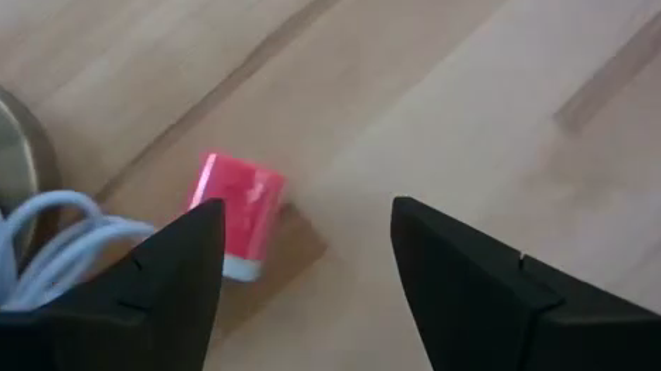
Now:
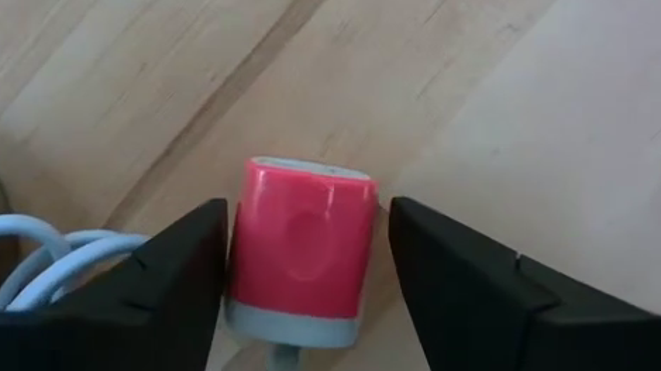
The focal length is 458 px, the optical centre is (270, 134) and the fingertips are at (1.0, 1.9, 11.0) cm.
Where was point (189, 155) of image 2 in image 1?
[170, 149]
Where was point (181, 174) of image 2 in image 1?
[163, 161]
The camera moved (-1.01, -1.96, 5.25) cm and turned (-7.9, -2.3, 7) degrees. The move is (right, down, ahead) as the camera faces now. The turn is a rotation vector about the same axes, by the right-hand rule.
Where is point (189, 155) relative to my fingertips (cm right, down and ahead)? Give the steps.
Match in image 1: (170, 149)
Lens distortion: small
Without the rotation = (170, 149) rotated by (7.9, 2.3, -7) degrees = (188, 97)
Shift in y = 97 − 155 = -58 px
Pixels from centre = 97 − 134 = -37 px
Depth = (focal length × move down − pixels from centre × move ahead) ÷ shift = (458 × (-1.96) − (-37) × 5.25) ÷ (-58) = (-897.68 − (-194.25)) ÷ (-58) = -703.43 ÷ (-58) = 12.1 cm
Right of the camera = (x − centre x) × depth ÷ focal length = (189 − 270) × 12.1 ÷ 458 = -2.1 cm
Down from the camera = (y − centre y) × depth ÷ focal length = (155 − 134) × 12.1 ÷ 458 = 0.6 cm
Offset = (right, down, depth) − fingertips = (-2.1, 0.6, 12.1) − (1.0, 1.9, 11.0) = (-3.1, -1.3, 1.1) cm
Between the fingers? no
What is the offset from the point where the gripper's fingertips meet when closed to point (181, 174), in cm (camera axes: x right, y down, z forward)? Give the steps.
Match in image 1: (163, 161)
Lens distortion: small
Without the rotation = (163, 161) rotated by (7.9, 2.3, -7) degrees = (182, 110)
Shift in y = 110 − 174 = -64 px
Pixels from centre = 110 − 134 = -24 px
Depth = (focal length × move down − pixels from centre × move ahead) ÷ shift = (458 × (-1.96) − (-24) × 5.25) ÷ (-64) = (-897.68 − (-126)) ÷ (-64) = -771.68 ÷ (-64) = 12.1 cm
Right of the camera = (x − centre x) × depth ÷ focal length = (181 − 270) × 12.1 ÷ 458 = -2.4 cm
Down from the camera = (y − centre y) × depth ÷ focal length = (174 − 134) × 12.1 ÷ 458 = 1.1 cm
Offset = (right, down, depth) − fingertips = (-2.4, 1.1, 12.1) − (1.0, 1.9, 11.0) = (-3.4, -0.8, 1.1) cm
Between the fingers? maybe
